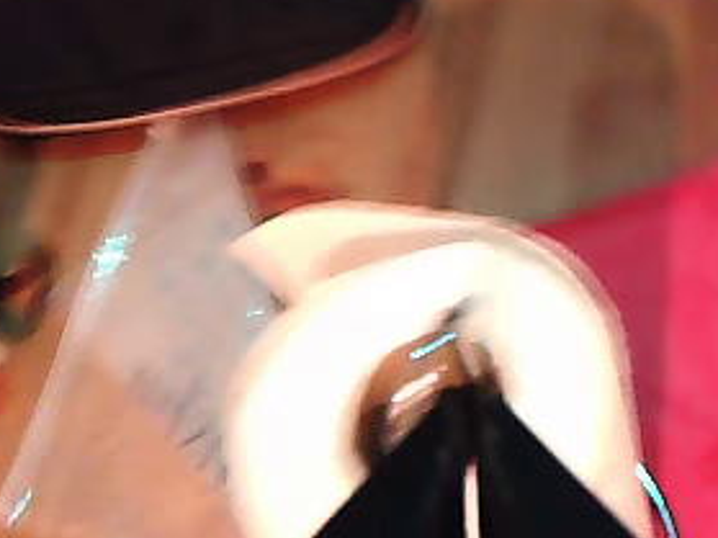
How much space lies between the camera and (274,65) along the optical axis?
0.568m

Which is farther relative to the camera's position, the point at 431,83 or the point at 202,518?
the point at 431,83

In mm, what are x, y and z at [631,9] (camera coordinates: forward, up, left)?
(582, 133, -140)

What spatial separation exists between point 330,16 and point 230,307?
0.492 ft

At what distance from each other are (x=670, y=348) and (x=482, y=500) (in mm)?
418

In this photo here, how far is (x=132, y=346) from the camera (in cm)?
56.3

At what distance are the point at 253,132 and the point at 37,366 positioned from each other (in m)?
0.154

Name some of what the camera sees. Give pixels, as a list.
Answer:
- roll (320, 387)

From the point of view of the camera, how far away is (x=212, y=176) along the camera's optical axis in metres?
0.590

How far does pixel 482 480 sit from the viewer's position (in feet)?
0.375

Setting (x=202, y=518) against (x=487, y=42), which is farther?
(x=487, y=42)

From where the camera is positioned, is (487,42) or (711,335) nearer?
(711,335)

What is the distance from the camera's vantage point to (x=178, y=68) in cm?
57.3

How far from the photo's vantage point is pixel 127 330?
0.567 meters

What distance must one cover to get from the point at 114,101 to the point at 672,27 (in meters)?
0.282

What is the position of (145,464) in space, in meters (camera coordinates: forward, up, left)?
(0.541, -0.087, 0.096)

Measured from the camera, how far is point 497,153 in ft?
1.858

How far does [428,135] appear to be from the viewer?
0.577 meters
